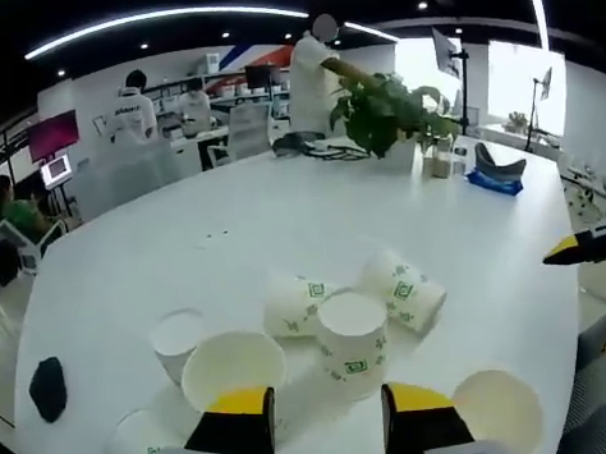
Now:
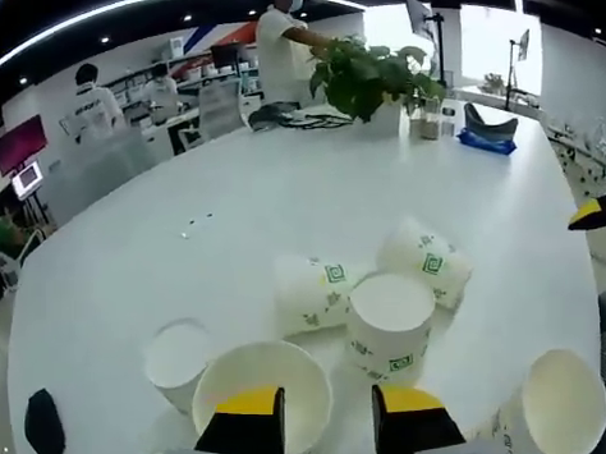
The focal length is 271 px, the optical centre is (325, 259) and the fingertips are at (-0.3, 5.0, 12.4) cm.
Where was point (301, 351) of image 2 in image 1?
[274, 343]
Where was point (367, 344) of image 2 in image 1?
[329, 348]
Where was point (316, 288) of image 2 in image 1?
[298, 300]
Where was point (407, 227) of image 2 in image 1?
[386, 256]
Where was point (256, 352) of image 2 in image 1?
[239, 339]
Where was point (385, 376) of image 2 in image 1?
[343, 378]
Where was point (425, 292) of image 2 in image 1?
[380, 309]
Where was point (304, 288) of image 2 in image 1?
[289, 299]
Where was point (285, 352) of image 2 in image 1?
[262, 342]
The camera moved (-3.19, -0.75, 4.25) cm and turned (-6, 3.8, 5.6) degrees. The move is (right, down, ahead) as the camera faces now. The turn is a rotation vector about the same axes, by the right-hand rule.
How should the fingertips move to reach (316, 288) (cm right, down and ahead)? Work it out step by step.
In image 1: (298, 300)
Lens distortion: small
Without the rotation = (298, 300) rotated by (6, -3.8, -5.6) degrees = (283, 275)
Shift in x = 283 - 316 = -33 px
Pixels from centre = 283 - 325 = -42 px
Depth = (focal length * move right - pixels from centre * move ahead) / shift = (271 * (-3.19) - (-42) * 4.25) / (-33) = (-864.49 - (-178.5)) / (-33) = -685.99 / (-33) = 20.8 cm
Right of the camera = (x - centre x) * depth / focal length = (316 - 325) * 20.8 / 271 = -0.7 cm
Down from the camera = (y - centre y) * depth / focal length = (288 - 259) * 20.8 / 271 = 2.2 cm
Offset = (right, down, depth) - fingertips = (-0.7, 2.2, 20.8) - (-0.3, 5.0, 12.4) = (-0.4, -2.8, 8.4) cm
Between the fingers? no
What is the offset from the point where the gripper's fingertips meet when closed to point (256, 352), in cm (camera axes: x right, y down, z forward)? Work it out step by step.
In image 1: (239, 339)
Lens distortion: small
Without the rotation = (239, 339) rotated by (6, -3.8, -5.6) degrees = (228, 319)
Shift in y = 319 - 352 = -33 px
Pixels from centre = 319 - 259 = 60 px
Depth = (focal length * move down - pixels from centre * move ahead) / shift = (271 * (-0.75) - 60 * 4.25) / (-33) = (-203.25 - 255) / (-33) = -458.25 / (-33) = 13.9 cm
Right of the camera ~ -3.8 cm
Down from the camera ~ 5.1 cm
Offset = (right, down, depth) - fingertips = (-3.8, 5.1, 13.9) - (-0.3, 5.0, 12.4) = (-3.5, 0.1, 1.5) cm
Between the fingers? maybe
